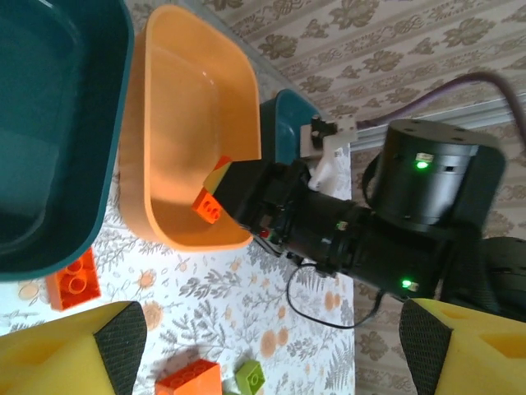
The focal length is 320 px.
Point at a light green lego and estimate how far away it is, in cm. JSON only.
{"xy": [249, 376], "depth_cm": 41.7}
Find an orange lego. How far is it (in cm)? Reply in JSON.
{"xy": [74, 285], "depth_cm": 25.7}
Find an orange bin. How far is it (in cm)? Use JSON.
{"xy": [192, 110], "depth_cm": 40.0}
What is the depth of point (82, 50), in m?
0.29
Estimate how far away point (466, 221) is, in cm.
19.4
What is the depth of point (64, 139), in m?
0.28
